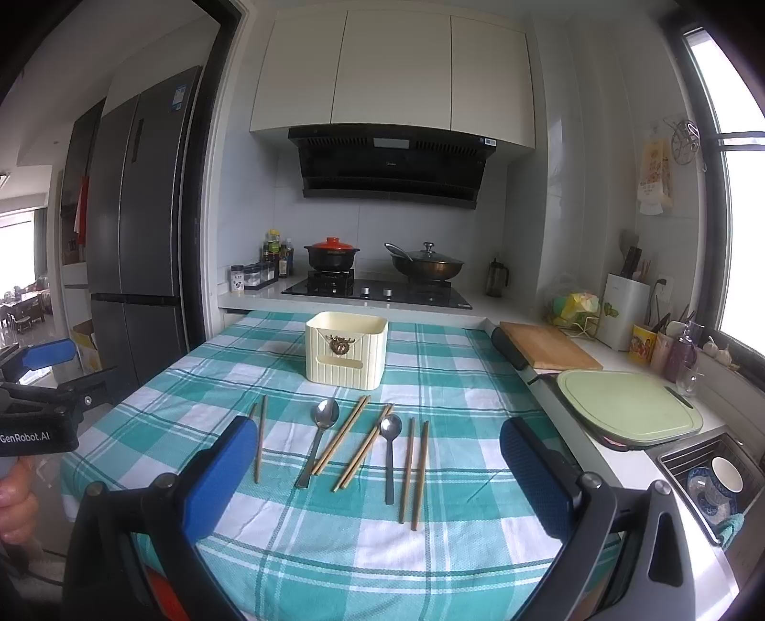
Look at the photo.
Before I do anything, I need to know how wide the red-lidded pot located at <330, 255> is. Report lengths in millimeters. approx. 205 mm
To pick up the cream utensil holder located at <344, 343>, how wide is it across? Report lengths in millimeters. approx. 164 mm
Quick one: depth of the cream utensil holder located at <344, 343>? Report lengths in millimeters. approx. 576 mm
